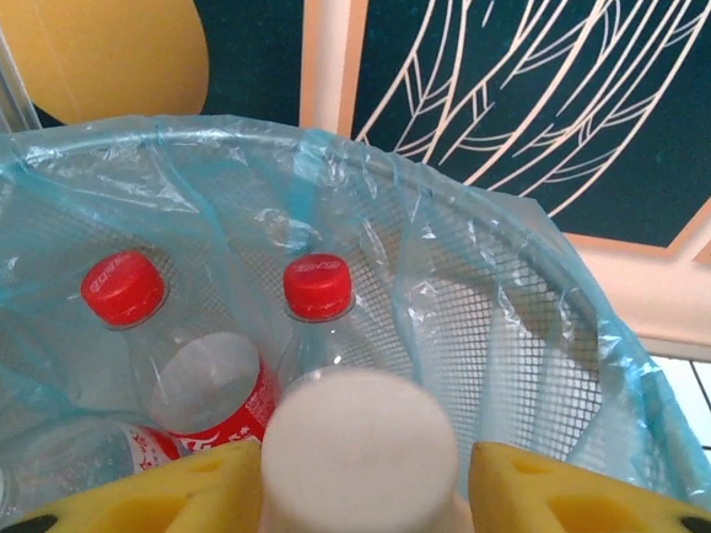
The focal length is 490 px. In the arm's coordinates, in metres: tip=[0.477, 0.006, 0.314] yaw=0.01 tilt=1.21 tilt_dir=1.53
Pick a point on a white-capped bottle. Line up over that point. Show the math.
White-capped bottle: pixel (360, 464)
Going straight down, the gripper lands at: (364, 465)
Error right in the image ≈ -0.003 m
Error up in the image ≈ -0.005 m
Image right, in the arm's axes = (cos(yaw), sin(yaw)) = (cos(0.01), sin(0.01)) = (1.000, 0.010)
Image up, in the arm's axes = (-sin(yaw), cos(yaw)) = (-0.010, 1.000)
Move = error right × image right + error up × image up = -0.003 × (1.000, 0.010) + (-0.005) × (-0.010, 1.000) = (-0.003, -0.005) m
Goal = tip + move = (0.477, 0.006) + (-0.003, -0.005) = (0.474, 0.001) m
Distance to move = √((-0.003)² + (-0.005)²) = 0.006 m
Lined up to begin with (within 0.02 m)? 0.006 < 0.02, so yes
